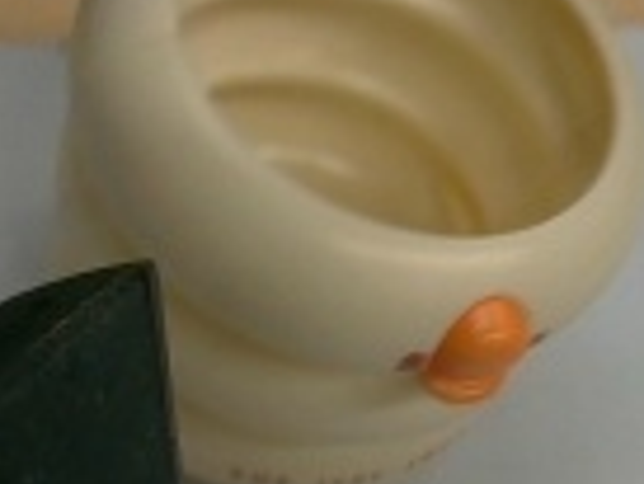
> the depth at pixel 265,49?
Approx. 20.8 centimeters.
> Camera-to-pixel 58,68 range?
Approx. 27.6 centimeters.
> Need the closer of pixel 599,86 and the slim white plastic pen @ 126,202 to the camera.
Slim white plastic pen not found.
> Give a pixel on the cup, and its distance along the optical axis in centimetres.
354,171, 22.2 centimeters
